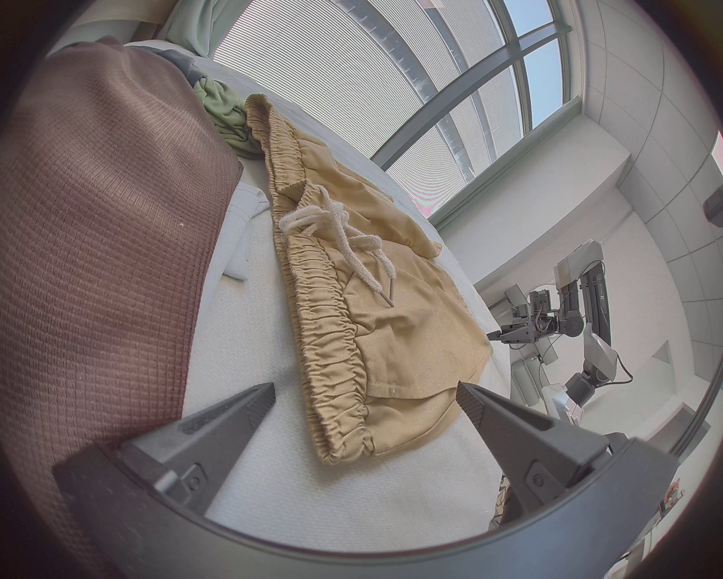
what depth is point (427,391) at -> Point (427,391) sits about 12.0 cm away.
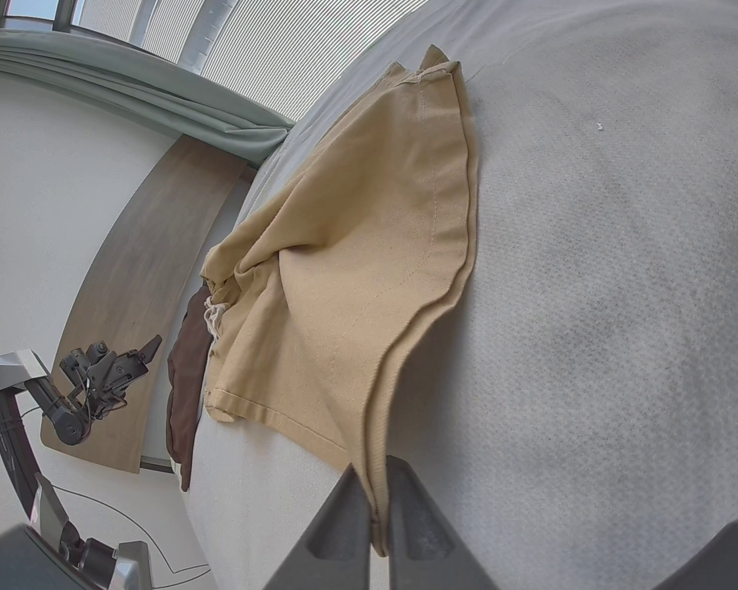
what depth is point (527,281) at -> Point (527,281) sits about 7.4 cm away.
